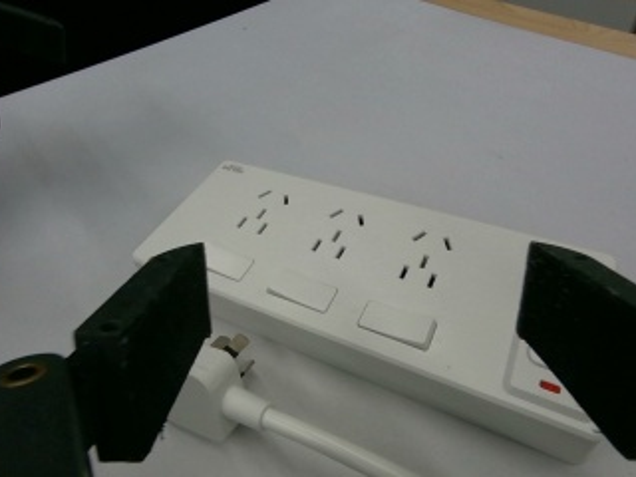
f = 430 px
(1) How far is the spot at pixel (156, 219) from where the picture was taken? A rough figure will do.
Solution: 27 centimetres.
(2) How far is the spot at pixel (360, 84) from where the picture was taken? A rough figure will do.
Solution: 36 centimetres.
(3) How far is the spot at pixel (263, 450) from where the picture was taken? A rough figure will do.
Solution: 17 centimetres.
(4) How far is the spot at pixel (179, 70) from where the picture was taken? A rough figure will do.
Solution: 42 centimetres.
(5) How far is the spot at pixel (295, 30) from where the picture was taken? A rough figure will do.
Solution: 45 centimetres.
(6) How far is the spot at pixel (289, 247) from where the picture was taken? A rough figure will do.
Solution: 21 centimetres.
